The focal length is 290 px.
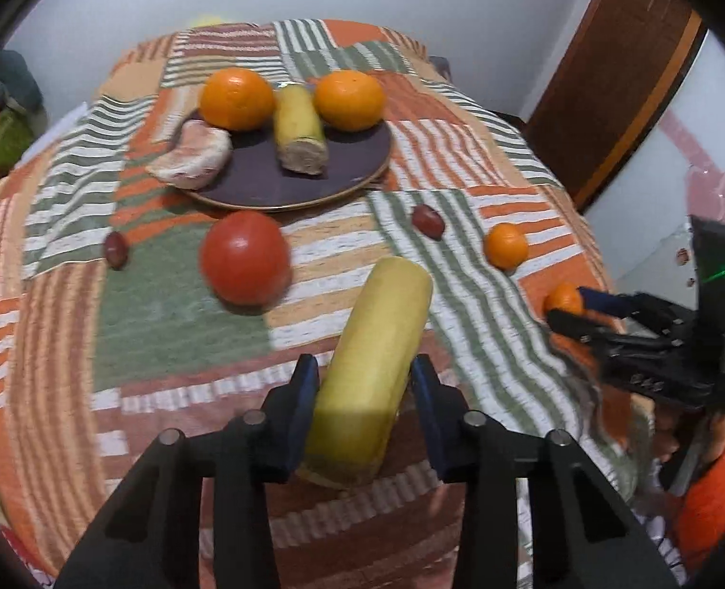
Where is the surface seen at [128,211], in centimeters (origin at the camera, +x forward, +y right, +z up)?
(16.1, -17.5, 6.0)

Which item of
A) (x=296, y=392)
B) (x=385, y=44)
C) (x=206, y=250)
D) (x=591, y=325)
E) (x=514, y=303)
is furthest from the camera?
(x=385, y=44)

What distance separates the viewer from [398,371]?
10.9 centimetres

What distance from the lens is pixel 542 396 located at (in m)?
0.146

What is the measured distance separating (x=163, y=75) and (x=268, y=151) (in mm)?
317

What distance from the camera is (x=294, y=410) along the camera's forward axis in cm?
8.3

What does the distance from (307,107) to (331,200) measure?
0.090m

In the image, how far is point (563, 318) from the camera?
17.0cm

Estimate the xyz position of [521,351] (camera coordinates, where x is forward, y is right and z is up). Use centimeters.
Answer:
(17.3, 10.6, -3.9)

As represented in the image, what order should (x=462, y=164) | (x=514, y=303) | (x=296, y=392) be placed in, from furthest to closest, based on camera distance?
(x=462, y=164), (x=514, y=303), (x=296, y=392)

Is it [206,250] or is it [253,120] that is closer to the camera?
[206,250]

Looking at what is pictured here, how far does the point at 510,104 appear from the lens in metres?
1.618

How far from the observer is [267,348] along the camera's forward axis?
140 millimetres

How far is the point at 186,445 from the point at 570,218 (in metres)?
0.388

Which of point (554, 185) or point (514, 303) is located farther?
point (554, 185)

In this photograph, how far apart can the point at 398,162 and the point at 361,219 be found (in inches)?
3.67

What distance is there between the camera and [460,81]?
1373 millimetres

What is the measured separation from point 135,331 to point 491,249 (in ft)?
0.807

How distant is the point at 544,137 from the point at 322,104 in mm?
2110

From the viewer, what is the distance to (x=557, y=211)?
271 millimetres

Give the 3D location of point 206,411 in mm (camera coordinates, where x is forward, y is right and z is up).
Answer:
(117, -74, -55)

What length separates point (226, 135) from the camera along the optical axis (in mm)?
189

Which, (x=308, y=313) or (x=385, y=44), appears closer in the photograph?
(x=308, y=313)
